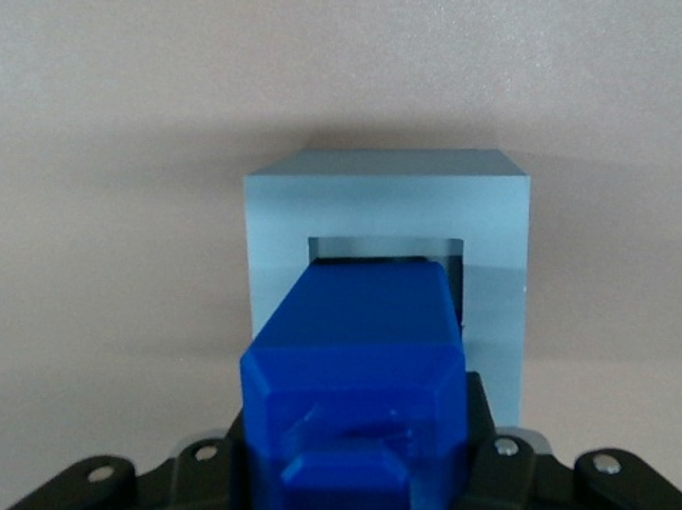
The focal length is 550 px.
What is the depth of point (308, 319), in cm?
13.8
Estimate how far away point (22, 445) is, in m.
0.281
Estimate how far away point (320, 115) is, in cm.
24.7
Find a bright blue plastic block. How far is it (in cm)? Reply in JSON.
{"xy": [353, 373], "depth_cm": 11.5}
